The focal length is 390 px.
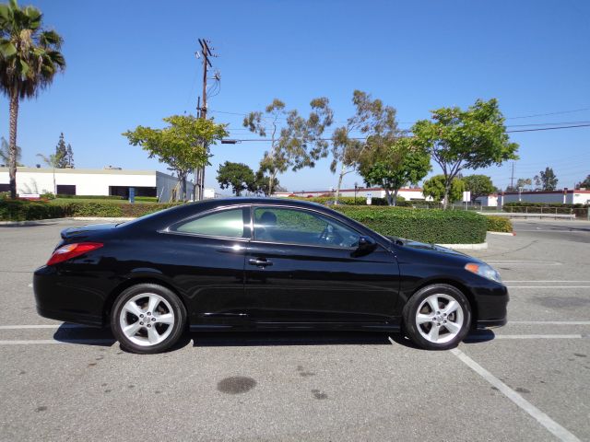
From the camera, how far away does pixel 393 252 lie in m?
3.93

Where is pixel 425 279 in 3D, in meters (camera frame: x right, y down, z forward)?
(1.29, 0.58, 3.89)

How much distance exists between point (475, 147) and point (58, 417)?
20596mm

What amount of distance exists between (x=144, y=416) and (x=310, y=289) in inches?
67.6

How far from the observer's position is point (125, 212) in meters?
25.2

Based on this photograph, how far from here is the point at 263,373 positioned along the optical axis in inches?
134

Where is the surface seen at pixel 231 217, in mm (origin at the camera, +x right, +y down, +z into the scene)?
(-631, -32, 3926)

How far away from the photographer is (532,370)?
3596mm

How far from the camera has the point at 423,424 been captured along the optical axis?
2682 mm

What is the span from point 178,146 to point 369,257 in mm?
24188

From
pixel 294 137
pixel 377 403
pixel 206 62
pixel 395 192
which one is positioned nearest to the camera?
pixel 377 403

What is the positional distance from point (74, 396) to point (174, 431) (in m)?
0.98

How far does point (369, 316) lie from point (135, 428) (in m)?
2.23

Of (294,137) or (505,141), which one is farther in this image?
(294,137)

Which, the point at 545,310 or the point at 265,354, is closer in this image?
the point at 265,354

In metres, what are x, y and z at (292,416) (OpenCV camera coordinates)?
(-0.02, 1.37, 2.75)

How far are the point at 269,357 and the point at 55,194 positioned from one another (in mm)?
50699

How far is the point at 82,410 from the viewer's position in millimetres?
2773

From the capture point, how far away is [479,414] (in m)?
2.82

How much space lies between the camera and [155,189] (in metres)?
50.9

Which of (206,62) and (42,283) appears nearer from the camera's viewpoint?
(42,283)

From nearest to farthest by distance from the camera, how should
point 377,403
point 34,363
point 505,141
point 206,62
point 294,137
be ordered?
1. point 377,403
2. point 34,363
3. point 505,141
4. point 206,62
5. point 294,137

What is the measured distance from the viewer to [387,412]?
282 cm
